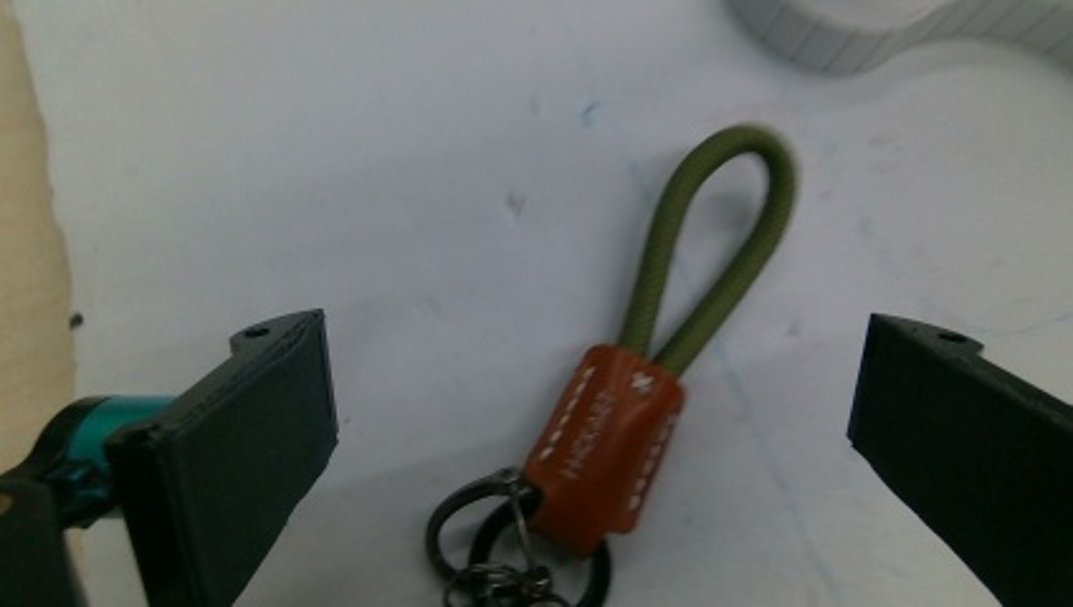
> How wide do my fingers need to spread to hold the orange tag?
0.023m
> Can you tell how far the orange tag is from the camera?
0.106m
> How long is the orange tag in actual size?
0.039m
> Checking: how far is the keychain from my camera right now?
0.104m
